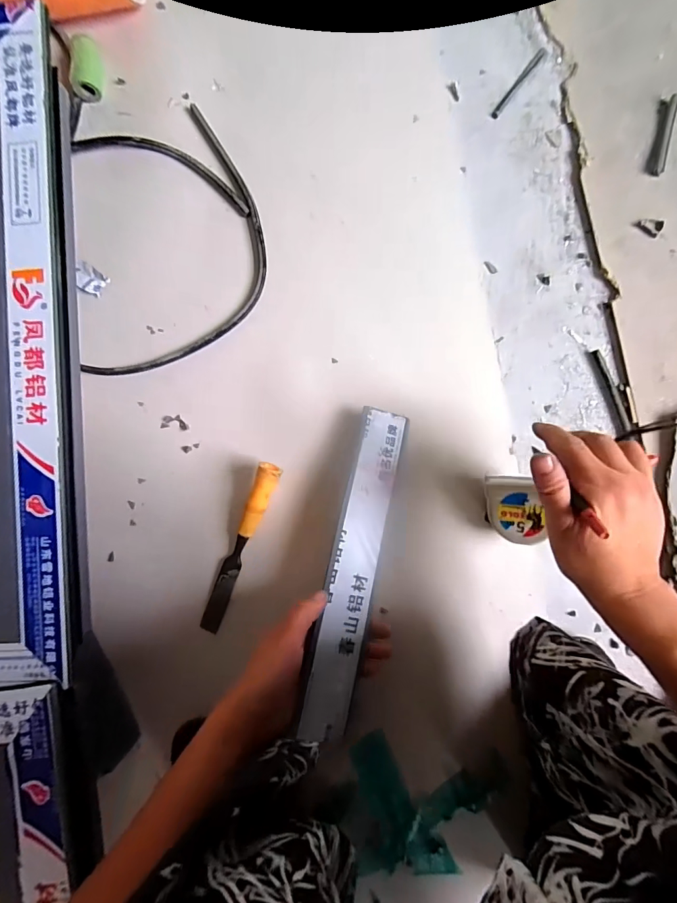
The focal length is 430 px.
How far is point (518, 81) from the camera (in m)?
0.48
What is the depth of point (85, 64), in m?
0.48
